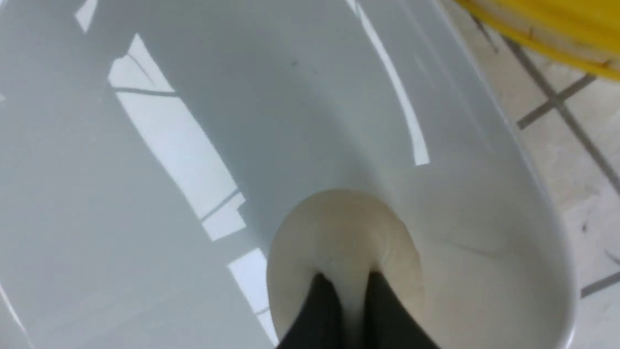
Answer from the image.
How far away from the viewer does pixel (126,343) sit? ~8.7in
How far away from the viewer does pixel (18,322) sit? ~9.7in
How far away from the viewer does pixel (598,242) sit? ~5.5in
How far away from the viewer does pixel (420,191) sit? ~6.4in
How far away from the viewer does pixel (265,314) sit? ~7.7in
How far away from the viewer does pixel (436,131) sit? ~6.1in
